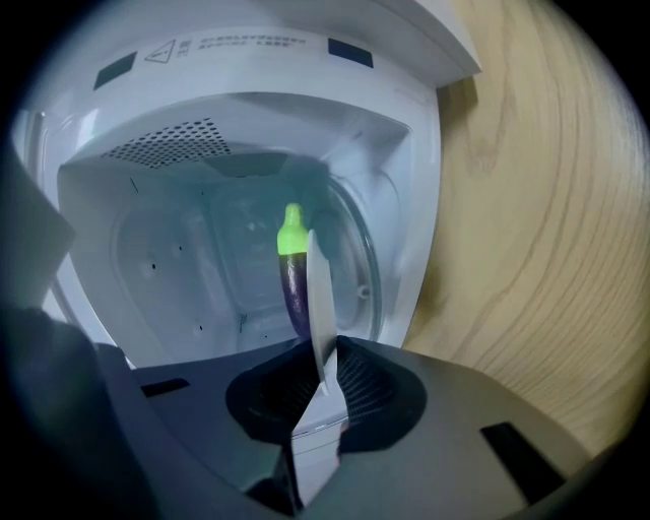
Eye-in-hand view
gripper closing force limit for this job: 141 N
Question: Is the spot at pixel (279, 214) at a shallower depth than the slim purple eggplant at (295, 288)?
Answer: no

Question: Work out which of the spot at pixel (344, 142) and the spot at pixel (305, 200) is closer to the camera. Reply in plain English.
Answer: Between the spot at pixel (305, 200) and the spot at pixel (344, 142), the nearer to the camera turns out to be the spot at pixel (344, 142).

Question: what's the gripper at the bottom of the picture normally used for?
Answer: it's used for grasping things and moving them around.

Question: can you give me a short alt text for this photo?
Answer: a gripper reaches into a white appliance where a toy-like purple vegetable with a bright green top sits near its jaws.

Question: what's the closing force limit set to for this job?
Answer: the closing force limit is set to 141 N.

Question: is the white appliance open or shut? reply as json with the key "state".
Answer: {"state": "open"}

